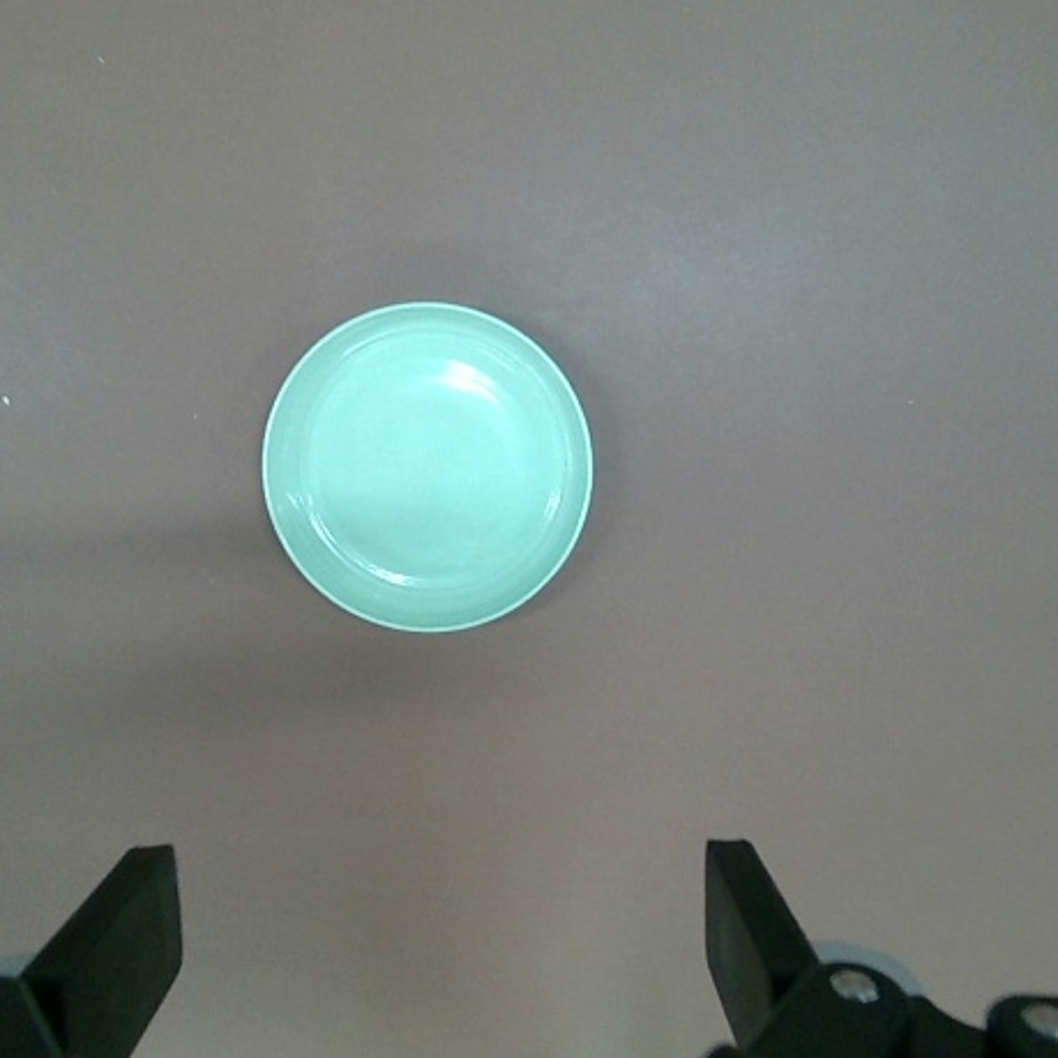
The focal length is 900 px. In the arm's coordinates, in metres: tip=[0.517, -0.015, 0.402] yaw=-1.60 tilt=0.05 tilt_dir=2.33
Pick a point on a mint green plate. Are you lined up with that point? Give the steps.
Mint green plate: at (427, 466)
Where the gripper would land: (500, 532)
Error right in the picture ~ -0.044 m
Error up in the picture ~ 0.042 m
Picture right, in the arm's axes = (cos(yaw), sin(yaw)) = (cos(-1.60), sin(-1.60)) = (-0.029, -1.000)
Picture up, in the arm's axes = (-sin(yaw), cos(yaw)) = (1.000, -0.029)
Move = error right * picture right + error up * picture up = -0.044 * (-0.029, -1.000) + 0.042 * (1.000, -0.029) = (0.043, 0.043) m
Target = tip + move = (0.517, -0.015) + (0.043, 0.043) = (0.560, 0.028) m
Length of the move = sqrt(0.043**2 + 0.043**2) = 0.061 m
Lined up (within 0.02 m)? 0.061 >= 0.02, so no
